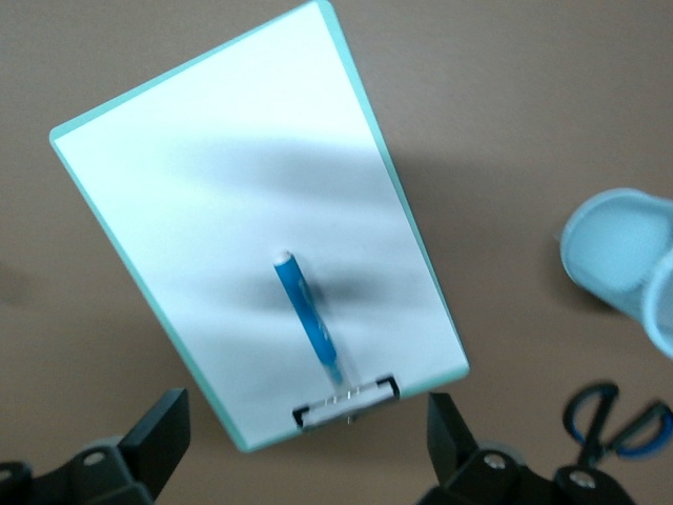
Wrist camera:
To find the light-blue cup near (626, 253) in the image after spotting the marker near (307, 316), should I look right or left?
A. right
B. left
A.
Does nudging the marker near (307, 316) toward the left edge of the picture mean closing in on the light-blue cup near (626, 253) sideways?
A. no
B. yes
A.
